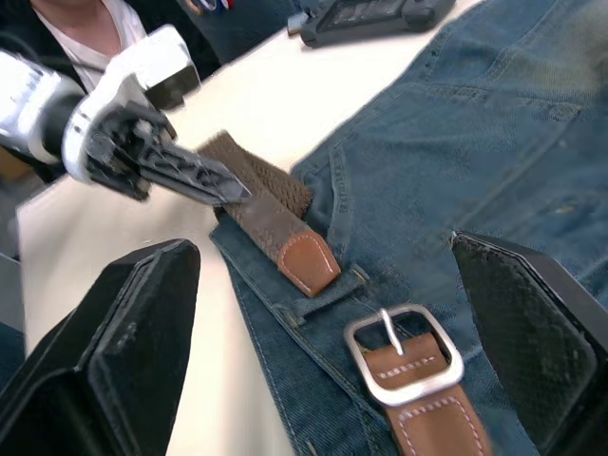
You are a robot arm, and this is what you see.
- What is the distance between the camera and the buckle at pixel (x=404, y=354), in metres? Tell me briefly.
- Looks like 0.153 m.
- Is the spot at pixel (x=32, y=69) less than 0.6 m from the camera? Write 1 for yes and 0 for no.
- 1
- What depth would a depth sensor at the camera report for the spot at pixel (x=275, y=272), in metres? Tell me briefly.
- The depth is 0.232 m.
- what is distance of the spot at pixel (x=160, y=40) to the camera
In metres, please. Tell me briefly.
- Maybe 0.254 m.
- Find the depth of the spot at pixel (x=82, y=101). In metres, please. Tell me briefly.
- The spot at pixel (x=82, y=101) sits about 0.254 m away.
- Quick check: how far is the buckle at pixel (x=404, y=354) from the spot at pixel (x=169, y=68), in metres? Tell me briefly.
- approx 0.232 m
